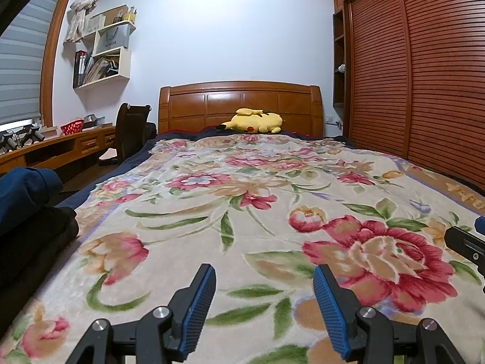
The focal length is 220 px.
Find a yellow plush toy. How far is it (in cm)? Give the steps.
Location: (253, 120)
Endpoints: (231, 118), (282, 124)
Size in pixels = sqrt((282 - 231)**2 + (124 - 118)**2) = 51 px
Actual size ~ 39.1 cm
Depth = focal length * actual size / size in pixels = 220 * 39.1 / 51 = 168.7 cm
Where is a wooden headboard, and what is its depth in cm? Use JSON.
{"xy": [239, 106], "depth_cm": 172.5}
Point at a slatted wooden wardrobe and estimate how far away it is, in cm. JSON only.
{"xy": [430, 80], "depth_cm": 72.1}
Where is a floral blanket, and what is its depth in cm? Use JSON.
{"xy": [268, 196], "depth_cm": 56.2}
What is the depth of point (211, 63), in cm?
161.8
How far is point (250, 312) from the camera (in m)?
0.225
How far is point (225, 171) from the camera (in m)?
0.798
